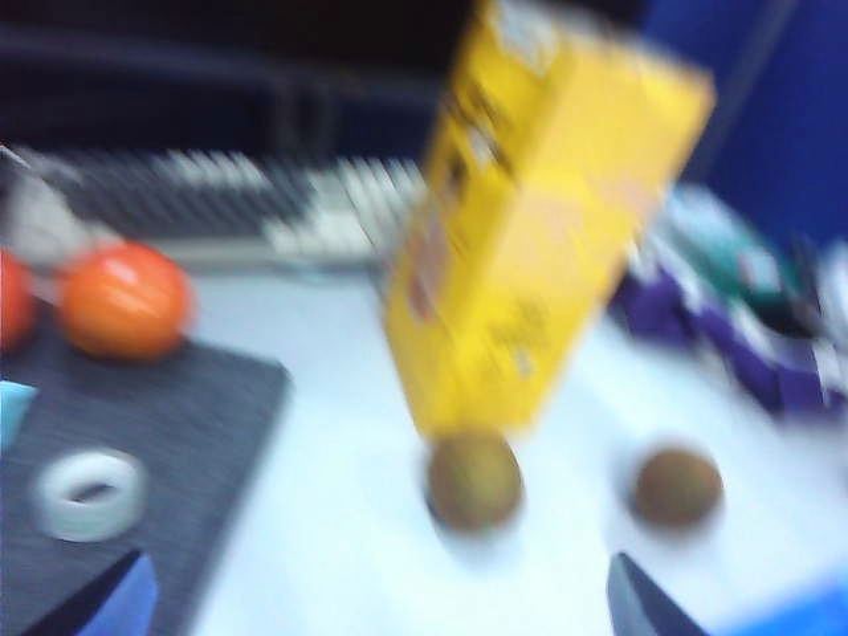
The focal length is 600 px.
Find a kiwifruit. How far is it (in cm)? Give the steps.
Location: (475, 493)
Opposite edges: (475, 431), (475, 531)
Size in the image = 531 - 431 = 100 px
True size ~ 6.0 cm
Distance = focal length * true size / size in the image = 600 * 6.0 / 100 = 36.0 cm
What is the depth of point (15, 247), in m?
0.46
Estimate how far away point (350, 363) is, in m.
0.49
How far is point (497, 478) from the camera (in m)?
0.36
